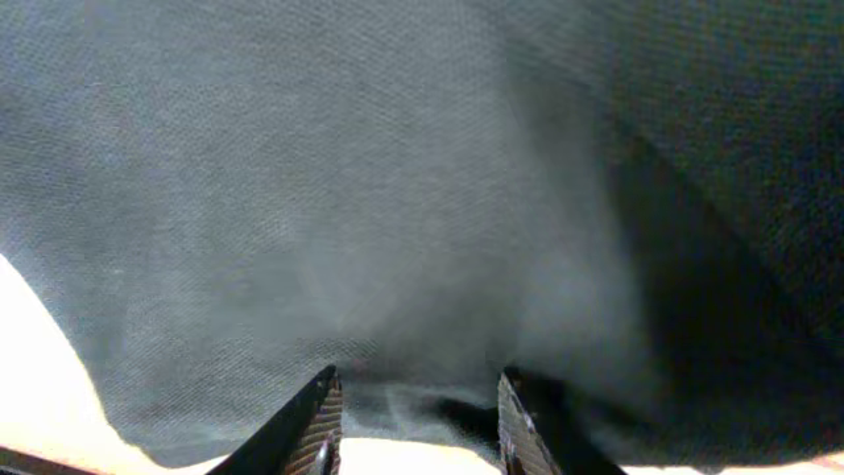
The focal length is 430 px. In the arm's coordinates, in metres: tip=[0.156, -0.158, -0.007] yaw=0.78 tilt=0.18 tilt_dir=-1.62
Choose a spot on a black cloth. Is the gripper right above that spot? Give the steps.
Black cloth: pixel (417, 191)
Going straight down, the gripper lands at: (421, 371)
Gap right in the picture ≈ -0.001 m
Gap up in the picture ≈ 0.046 m
Picture right, in the arm's axes = (cos(yaw), sin(yaw)) = (cos(0.78), sin(0.78)) = (0.711, 0.703)
Picture up, in the arm's axes = (-sin(yaw), cos(yaw)) = (-0.703, 0.711)
Move = gap right × picture right + gap up × picture up = -0.001 × (0.711, 0.703) + 0.046 × (-0.703, 0.711) = (-0.033, 0.032) m
Goal = tip + move = (0.156, -0.158) + (-0.033, 0.032) = (0.123, -0.126) m
Length of the move = √((-0.033)² + 0.032²) = 0.046 m
Lined up (within 0.02 m)? 0.046 ≥ 0.02, so no
